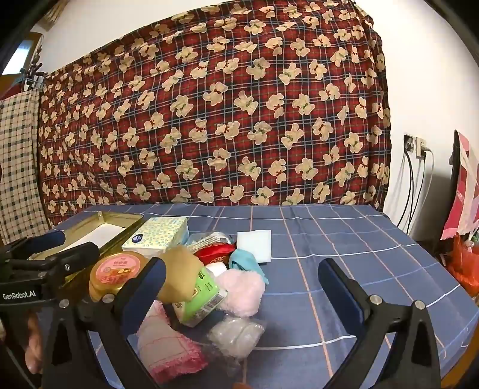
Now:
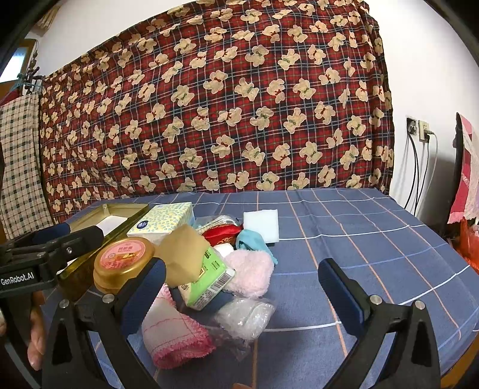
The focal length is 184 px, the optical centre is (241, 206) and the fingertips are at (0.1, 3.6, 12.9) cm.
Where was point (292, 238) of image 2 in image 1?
[284, 257]
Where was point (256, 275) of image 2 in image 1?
[247, 295]
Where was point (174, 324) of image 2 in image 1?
[169, 342]
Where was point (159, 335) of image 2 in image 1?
[155, 353]
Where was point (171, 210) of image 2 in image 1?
[166, 225]
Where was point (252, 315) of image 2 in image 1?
[243, 335]
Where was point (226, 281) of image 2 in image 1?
[218, 301]
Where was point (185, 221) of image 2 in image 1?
[179, 237]
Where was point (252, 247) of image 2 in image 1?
[244, 267]
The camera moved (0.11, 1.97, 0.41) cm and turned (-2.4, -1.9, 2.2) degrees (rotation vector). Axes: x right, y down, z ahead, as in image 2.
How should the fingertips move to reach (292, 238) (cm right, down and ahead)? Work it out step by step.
In image 1: (284, 257)
Lens distortion: small
Without the rotation = (284, 257) rotated by (2.4, 1.9, -2.2) degrees = (292, 247)
Disparity in y = 247 - 238 = 9 px, too small to triangulate
Depth by eye ≈ 32.9 cm
Right of the camera ≈ 9.5 cm
Down from the camera ≈ 5.9 cm
From the fingertips = (right, down, depth) - fingertips = (9.5, 5.9, 32.9) - (0.1, 3.6, 12.9) = (9.4, 2.3, 20.0) cm
Between the fingers? no
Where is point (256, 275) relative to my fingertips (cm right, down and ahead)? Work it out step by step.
In image 1: (247, 295)
Lens distortion: too large to triangulate
Depth by eye ≈ 20.5 cm
Right of the camera ≈ 1.7 cm
Down from the camera ≈ 8.1 cm
From the fingertips = (right, down, depth) - fingertips = (1.7, 8.1, 20.5) - (0.1, 3.6, 12.9) = (1.6, 4.5, 7.6) cm
Between the fingers? no
